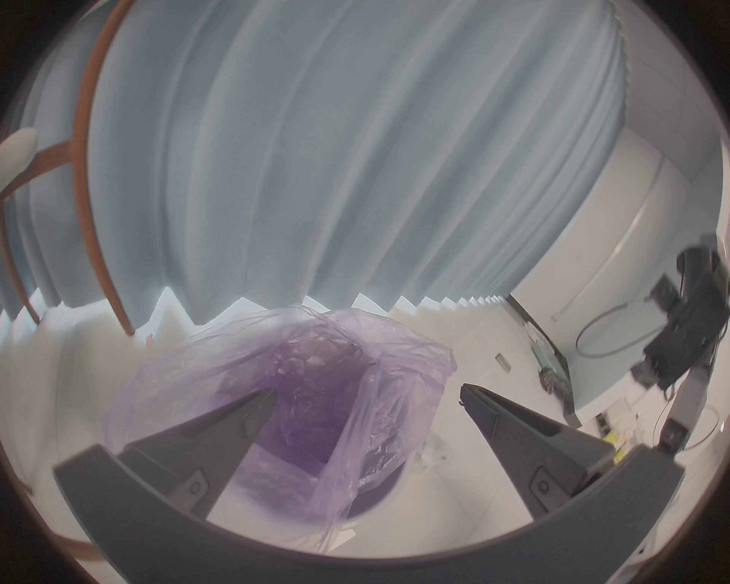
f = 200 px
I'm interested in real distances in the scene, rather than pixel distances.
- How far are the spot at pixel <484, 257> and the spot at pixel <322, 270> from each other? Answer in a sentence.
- The spot at pixel <322, 270> lies at a distance from the spot at pixel <484, 257> of about 79.2 centimeters.
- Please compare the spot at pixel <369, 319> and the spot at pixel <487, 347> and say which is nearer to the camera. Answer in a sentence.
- Measured from the camera, the closer of the spot at pixel <369, 319> and the spot at pixel <487, 347> is the spot at pixel <369, 319>.
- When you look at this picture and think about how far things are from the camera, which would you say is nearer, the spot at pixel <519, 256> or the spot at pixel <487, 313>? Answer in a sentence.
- Between the spot at pixel <519, 256> and the spot at pixel <487, 313>, the one more in the foreground is the spot at pixel <519, 256>.
